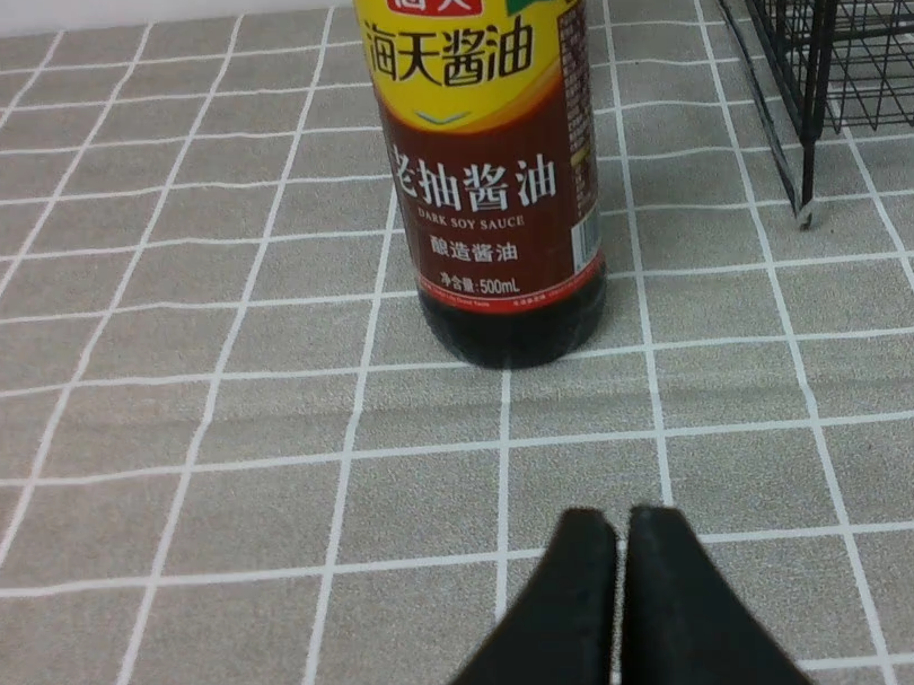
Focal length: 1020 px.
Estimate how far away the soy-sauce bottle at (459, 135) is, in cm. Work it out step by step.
Physical size ≈ 6.1 cm
Edge pixels: (385, 141), (592, 126)
Size in pixels = sqrt((592 - 385)^2 + (141 - 126)^2) = 208 px
Depth = focal length * physical size / size in pixels = 1020 * 6.1 / 208 = 29.9 cm
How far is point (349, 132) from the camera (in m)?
0.483
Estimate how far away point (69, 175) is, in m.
0.470
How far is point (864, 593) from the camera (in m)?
0.283
